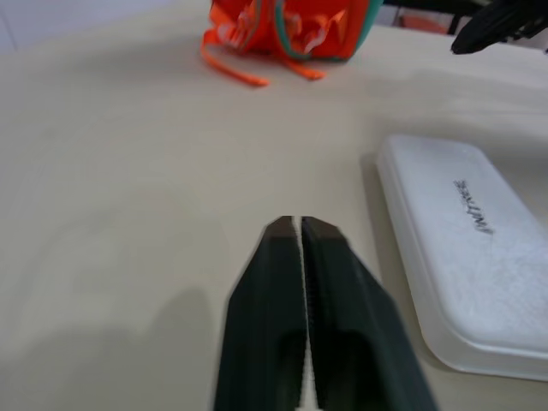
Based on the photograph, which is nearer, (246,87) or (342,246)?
(342,246)

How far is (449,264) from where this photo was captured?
0.146 metres

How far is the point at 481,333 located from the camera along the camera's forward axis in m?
0.123

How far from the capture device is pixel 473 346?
4.84 inches

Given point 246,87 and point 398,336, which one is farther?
point 246,87

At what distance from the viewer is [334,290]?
0.213 ft

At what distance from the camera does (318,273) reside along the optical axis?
68 millimetres

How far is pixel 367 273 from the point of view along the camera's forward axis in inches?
2.77

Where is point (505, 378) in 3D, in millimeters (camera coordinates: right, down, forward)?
(93, 69, 134)

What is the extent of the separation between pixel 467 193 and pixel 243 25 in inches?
12.44

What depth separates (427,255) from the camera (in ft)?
0.495

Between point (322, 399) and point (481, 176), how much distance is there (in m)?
0.192

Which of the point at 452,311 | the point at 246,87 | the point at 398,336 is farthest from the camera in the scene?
the point at 246,87

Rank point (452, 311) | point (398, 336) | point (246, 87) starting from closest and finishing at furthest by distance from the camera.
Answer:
point (398, 336), point (452, 311), point (246, 87)

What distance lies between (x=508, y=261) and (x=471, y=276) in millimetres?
25

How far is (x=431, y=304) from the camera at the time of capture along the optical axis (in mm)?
137

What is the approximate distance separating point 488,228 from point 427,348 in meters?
0.071

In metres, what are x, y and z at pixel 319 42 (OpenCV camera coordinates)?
(0.050, -0.183, 0.373)

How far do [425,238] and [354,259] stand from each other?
102 mm

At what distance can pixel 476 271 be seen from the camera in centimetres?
14.3

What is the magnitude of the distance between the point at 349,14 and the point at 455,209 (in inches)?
11.55

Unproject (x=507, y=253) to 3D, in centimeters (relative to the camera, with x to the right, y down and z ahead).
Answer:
(10.8, 2.1, 15.5)

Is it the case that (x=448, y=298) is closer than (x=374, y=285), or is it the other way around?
(x=374, y=285)
